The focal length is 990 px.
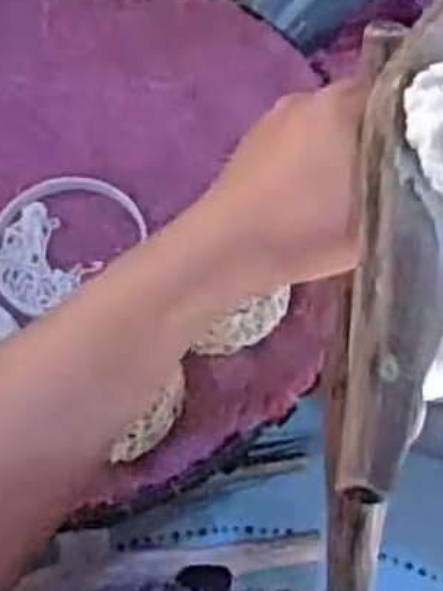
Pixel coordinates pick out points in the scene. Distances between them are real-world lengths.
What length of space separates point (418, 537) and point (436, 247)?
38.8 centimetres

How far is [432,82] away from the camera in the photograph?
34.3cm

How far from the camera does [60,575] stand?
582 millimetres

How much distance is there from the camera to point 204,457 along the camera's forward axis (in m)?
0.509

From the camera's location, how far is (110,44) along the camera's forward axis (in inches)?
24.19

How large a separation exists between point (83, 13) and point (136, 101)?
0.067m

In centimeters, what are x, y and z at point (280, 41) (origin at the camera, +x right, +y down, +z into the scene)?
(3.6, -15.3, 60.6)

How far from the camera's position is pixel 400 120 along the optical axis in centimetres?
33.7

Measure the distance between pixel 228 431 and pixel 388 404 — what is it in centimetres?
23.1

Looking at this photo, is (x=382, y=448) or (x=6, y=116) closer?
(x=382, y=448)

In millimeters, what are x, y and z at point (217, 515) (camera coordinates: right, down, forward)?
(-3, 152, 674)

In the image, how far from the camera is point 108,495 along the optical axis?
48.9cm

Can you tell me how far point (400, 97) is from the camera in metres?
0.340

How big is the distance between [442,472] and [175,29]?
13.65 inches

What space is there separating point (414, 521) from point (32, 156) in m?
0.350

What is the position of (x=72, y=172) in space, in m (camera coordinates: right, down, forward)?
(-0.089, -0.072, 0.589)

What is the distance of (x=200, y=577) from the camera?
1.820ft

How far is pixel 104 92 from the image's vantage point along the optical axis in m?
0.607

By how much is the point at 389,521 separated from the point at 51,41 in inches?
15.14
